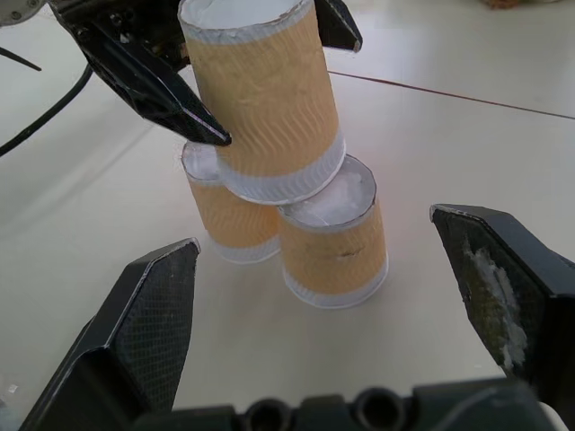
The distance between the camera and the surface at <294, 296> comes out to 0.236m.
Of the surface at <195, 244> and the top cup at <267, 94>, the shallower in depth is the surface at <195, 244>.
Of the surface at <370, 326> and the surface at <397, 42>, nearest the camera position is the surface at <370, 326>.
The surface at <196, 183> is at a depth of 0.209m.
